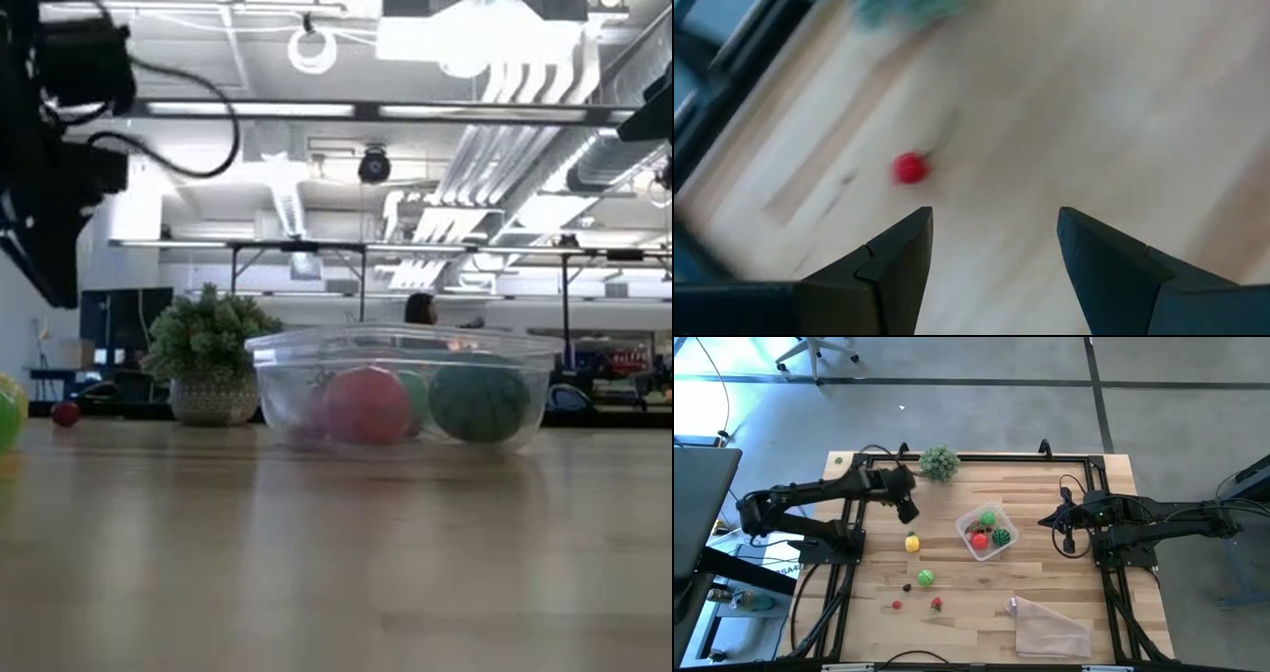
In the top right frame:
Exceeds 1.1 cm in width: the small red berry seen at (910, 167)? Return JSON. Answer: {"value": true}
